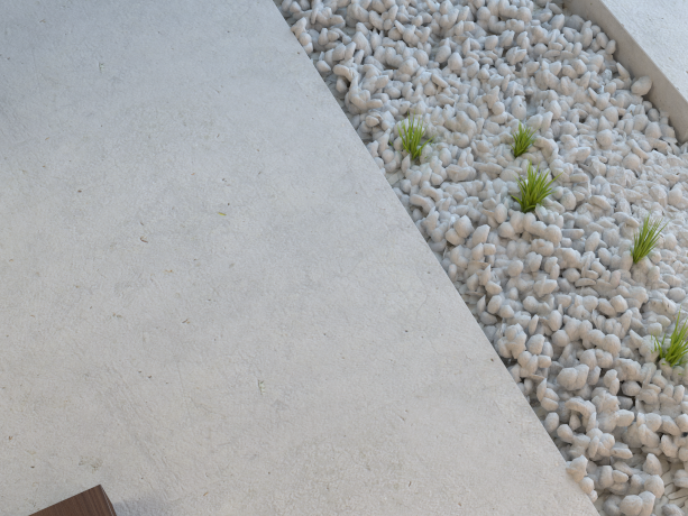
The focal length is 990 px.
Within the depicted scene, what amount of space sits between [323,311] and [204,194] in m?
0.39

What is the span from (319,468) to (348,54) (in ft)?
3.41

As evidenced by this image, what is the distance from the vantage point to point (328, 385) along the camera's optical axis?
191cm

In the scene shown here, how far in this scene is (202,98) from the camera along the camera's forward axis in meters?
2.31

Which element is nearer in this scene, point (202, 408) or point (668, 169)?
point (202, 408)

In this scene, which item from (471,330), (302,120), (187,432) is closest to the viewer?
(187,432)

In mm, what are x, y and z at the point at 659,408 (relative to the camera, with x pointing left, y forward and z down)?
(-625, 1918, 299)

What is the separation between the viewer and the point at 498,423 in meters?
1.87

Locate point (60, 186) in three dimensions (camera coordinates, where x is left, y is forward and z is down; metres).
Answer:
(0.60, 2.17, -0.15)

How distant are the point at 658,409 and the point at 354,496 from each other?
0.63 m

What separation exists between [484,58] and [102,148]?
0.92m

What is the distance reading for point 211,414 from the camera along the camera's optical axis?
1.88m

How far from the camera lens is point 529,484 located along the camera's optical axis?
181 centimetres

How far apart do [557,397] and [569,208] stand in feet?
1.55

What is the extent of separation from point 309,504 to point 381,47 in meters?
1.17

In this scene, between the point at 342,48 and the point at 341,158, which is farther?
the point at 342,48

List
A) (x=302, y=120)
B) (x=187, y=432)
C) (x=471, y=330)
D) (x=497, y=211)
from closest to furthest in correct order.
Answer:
(x=187, y=432)
(x=471, y=330)
(x=497, y=211)
(x=302, y=120)

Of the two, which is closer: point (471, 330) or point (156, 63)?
point (471, 330)

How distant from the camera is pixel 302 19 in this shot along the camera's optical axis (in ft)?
7.95

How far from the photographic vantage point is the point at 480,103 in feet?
7.64

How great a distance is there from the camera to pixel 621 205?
2174 mm

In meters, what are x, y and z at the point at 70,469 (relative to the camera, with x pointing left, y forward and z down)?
(0.50, 1.82, 0.39)

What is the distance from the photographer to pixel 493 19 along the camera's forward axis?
8.17 feet
